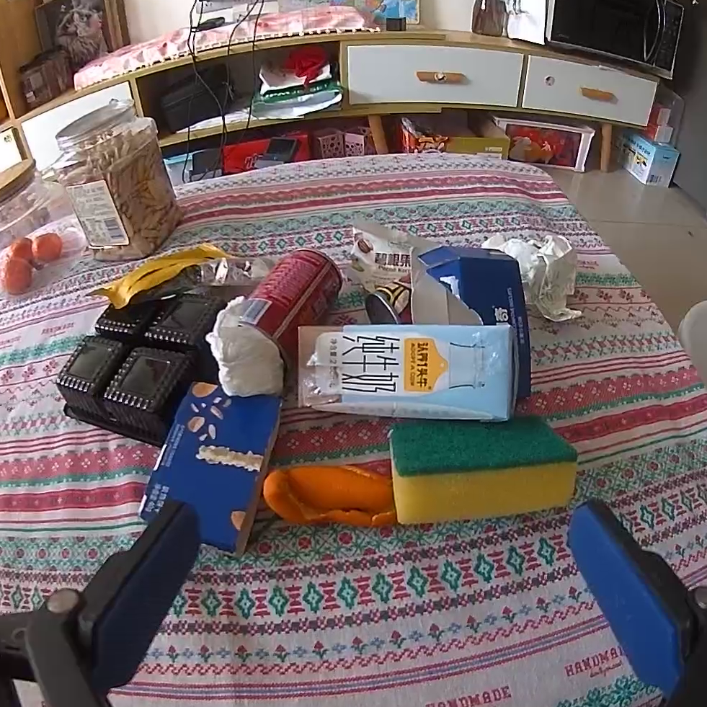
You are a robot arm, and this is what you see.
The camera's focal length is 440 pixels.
> To make the white tissue wad's bounding box enclose the yellow-green sponge as well, do you extend it on the right or left side?
right
> Scanning the photo from its left edge to its right, does the centre come after or before the yellow-green sponge?
before
> Once the photo is flipped left to right, which side of the frame holds the black tray at (137, 367), right or left?
right
> If you swept your gaze across the photo from one side edge to the other, which edge, left or right, should you start from to reach the blue snack box at (216, 461) as early as possible?
left
